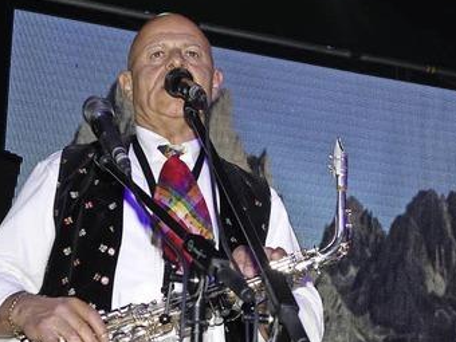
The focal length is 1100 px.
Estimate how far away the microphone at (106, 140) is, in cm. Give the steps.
Edges: (89, 96), (128, 174)
True span across the view ≈ 19.7 cm
Span in the image = √((128 - 89)² + (174 - 96)²) = 87 px
Distance from the camera = focal length · true span / span in the image = 1100 · 19.7 / 87 = 249.1 cm
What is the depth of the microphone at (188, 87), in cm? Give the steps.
Edges: (168, 72), (206, 110)
True span across the view ≈ 12.8 cm
Span in the image = √((206 - 168)² + (110 - 72)²) = 54 px
Distance from the camera = focal length · true span / span in the image = 1100 · 12.8 / 54 = 260.7 cm
